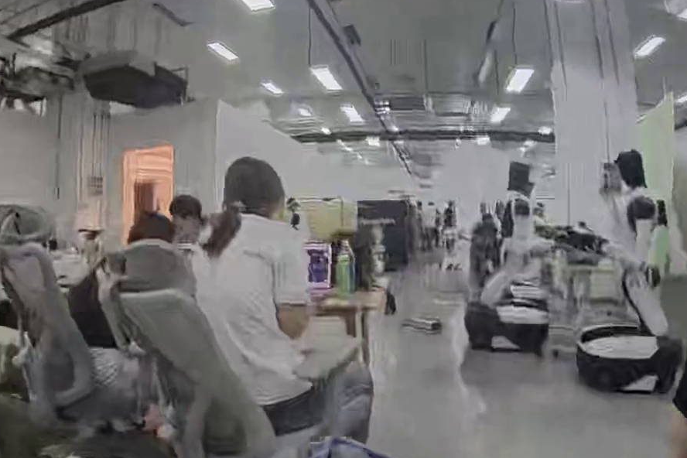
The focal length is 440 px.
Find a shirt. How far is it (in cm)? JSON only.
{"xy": [259, 272], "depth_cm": 122.0}
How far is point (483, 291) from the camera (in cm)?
349.1
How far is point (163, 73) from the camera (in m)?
6.306
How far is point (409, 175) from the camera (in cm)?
750.7
